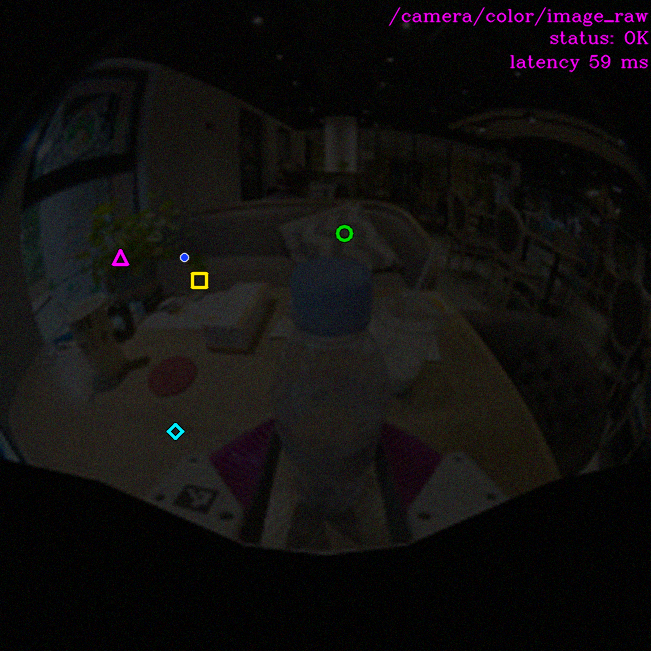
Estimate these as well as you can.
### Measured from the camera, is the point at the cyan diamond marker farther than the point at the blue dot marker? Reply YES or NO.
NO

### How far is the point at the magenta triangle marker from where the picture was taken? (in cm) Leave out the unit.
39.5

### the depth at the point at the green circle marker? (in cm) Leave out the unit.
117.2

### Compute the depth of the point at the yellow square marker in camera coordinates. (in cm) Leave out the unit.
113.3

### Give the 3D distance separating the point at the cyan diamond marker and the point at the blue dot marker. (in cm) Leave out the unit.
151.7

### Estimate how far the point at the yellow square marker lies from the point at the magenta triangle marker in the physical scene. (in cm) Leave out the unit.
76.4

